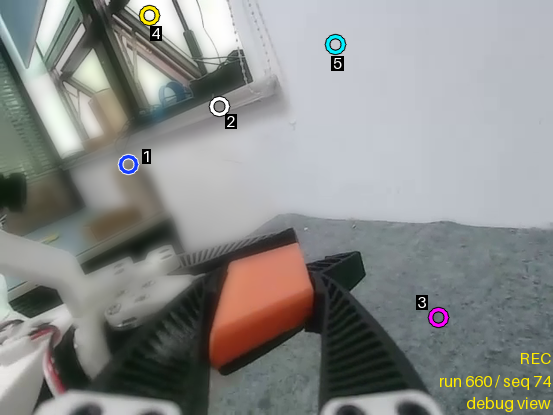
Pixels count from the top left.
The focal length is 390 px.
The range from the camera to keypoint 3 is 37.1 centimeters.
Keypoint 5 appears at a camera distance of 55.7 centimeters.
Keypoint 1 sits 131.6 centimeters from the camera.
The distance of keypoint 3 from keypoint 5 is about 39.2 centimeters.
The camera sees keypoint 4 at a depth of 109.2 centimeters.
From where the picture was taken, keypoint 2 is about 77.8 centimeters away.
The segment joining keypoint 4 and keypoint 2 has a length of 52.4 centimeters.
